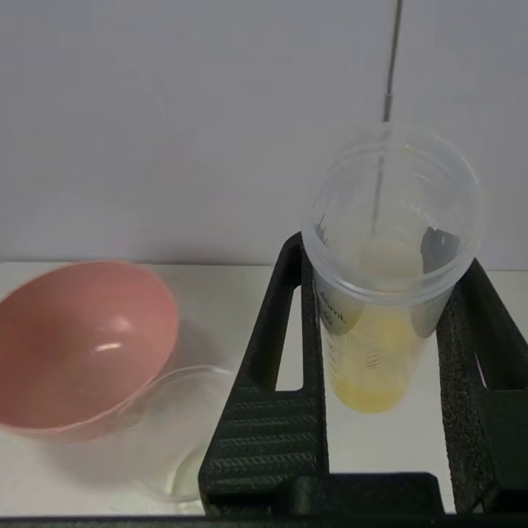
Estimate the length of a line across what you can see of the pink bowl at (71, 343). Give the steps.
True span ≈ 12.5 cm
Opposite edges: (11, 293), (129, 400)
Span in pixels = √((129 − 11)² + (400 − 293)²) = 159 px
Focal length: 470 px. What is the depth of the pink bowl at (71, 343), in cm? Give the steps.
Depth = focal length × true span ÷ span in pixels = 470 × 12.5 ÷ 159 = 36.9 cm
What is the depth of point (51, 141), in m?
0.380
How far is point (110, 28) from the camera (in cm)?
31.6
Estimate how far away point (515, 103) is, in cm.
36.0
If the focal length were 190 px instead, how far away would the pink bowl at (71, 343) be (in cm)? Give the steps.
Depth = focal length × true span ÷ span in pixels = 190 × 12.5 ÷ 159 = 14.9 cm
